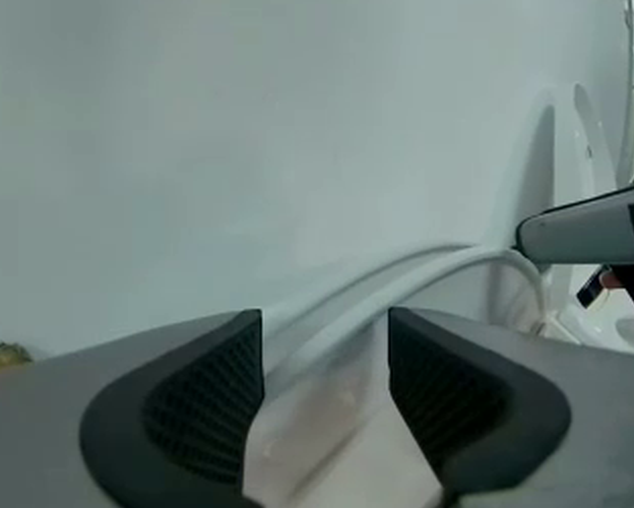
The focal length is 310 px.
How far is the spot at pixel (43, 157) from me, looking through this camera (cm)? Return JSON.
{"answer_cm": 20.8}
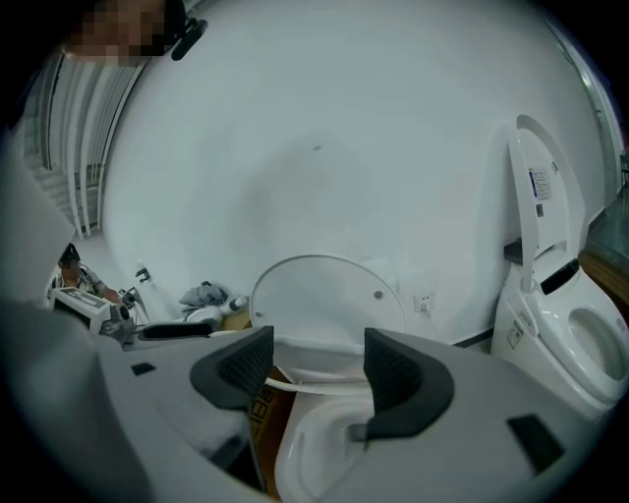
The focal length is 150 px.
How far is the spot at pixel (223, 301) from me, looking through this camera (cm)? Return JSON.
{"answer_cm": 64.3}
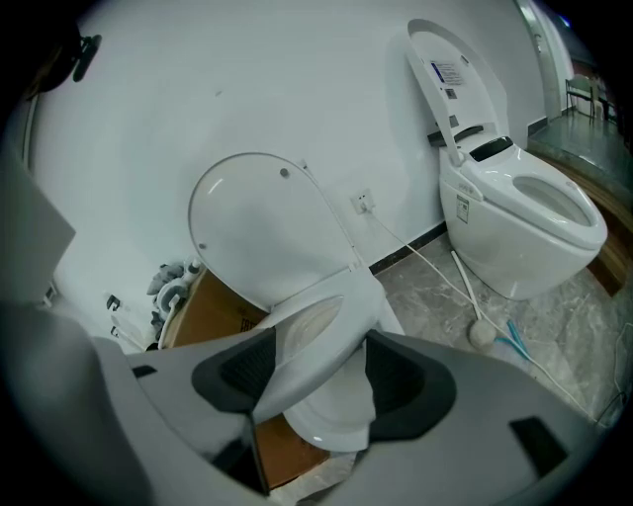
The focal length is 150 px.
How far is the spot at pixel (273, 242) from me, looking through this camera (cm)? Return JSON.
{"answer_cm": 34.7}
